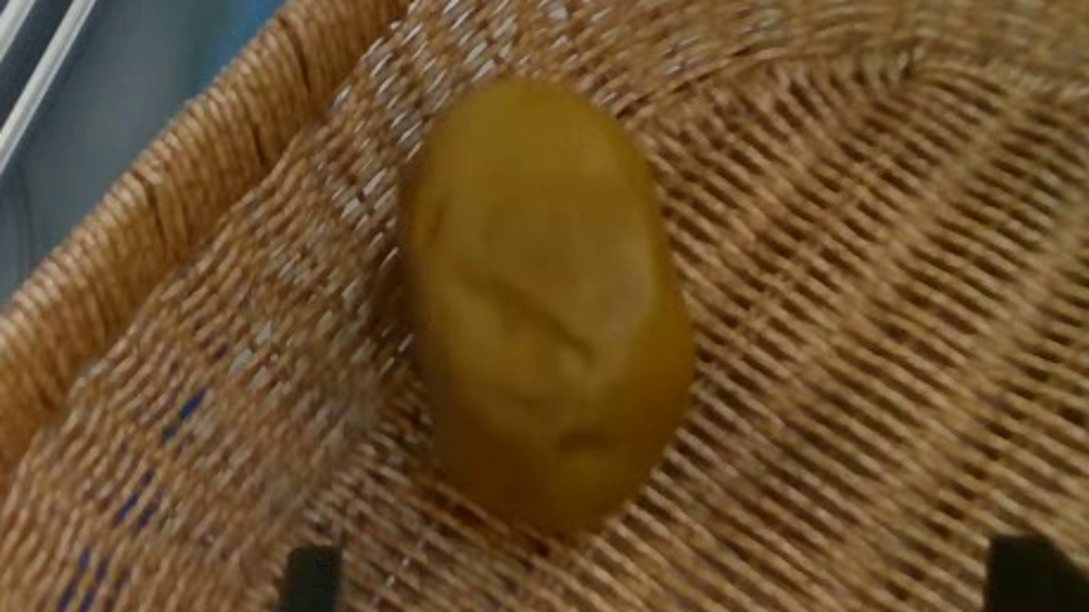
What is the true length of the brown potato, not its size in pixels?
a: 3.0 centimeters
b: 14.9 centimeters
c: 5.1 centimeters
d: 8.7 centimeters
d: 8.7 centimeters
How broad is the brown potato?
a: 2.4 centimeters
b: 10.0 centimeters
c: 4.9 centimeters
c: 4.9 centimeters
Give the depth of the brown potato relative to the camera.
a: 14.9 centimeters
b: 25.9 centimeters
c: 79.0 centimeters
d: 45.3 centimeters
b: 25.9 centimeters
